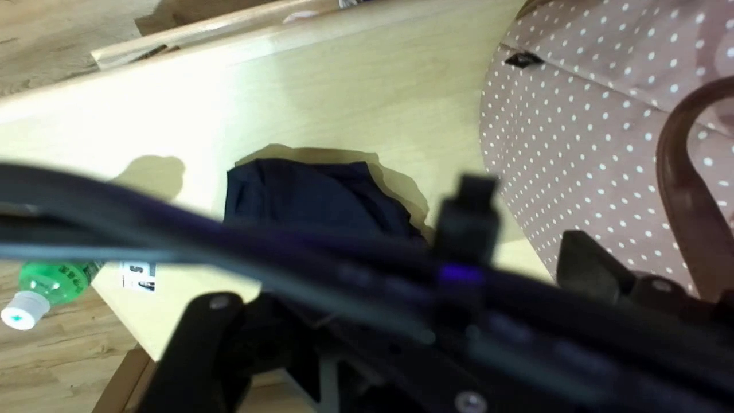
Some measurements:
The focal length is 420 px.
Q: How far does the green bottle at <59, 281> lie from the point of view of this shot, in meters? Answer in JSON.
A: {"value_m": 0.444}
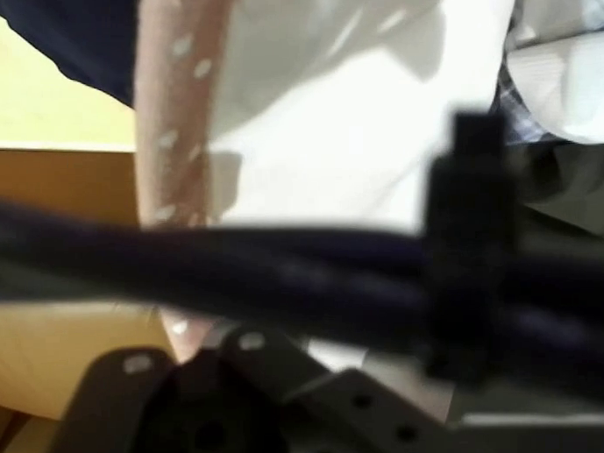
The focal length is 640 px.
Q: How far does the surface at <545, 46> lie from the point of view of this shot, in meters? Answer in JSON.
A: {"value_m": 0.263}
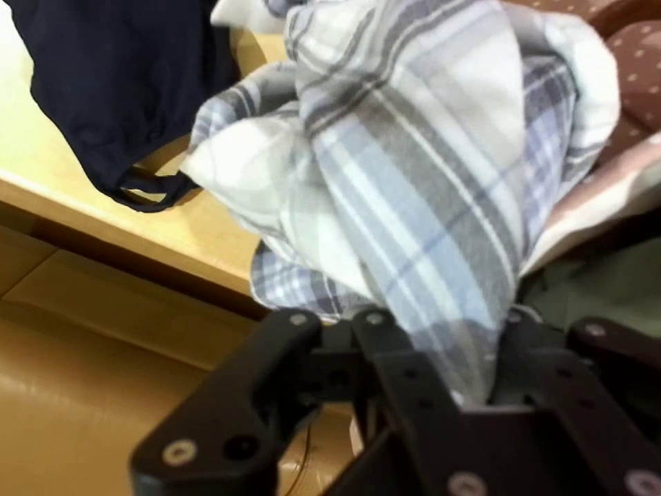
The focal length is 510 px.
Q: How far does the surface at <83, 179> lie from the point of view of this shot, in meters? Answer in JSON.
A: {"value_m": 0.639}
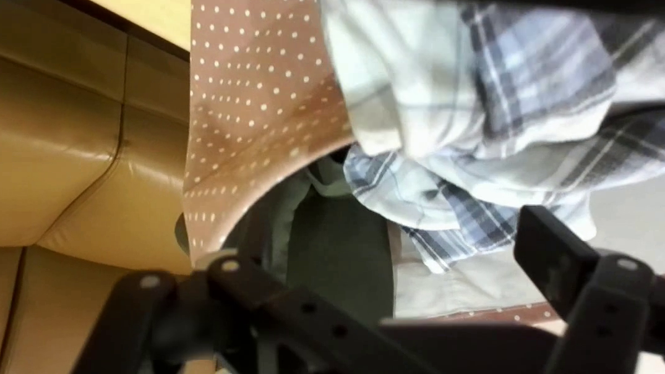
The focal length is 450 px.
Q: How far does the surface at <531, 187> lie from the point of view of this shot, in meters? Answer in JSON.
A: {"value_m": 0.231}
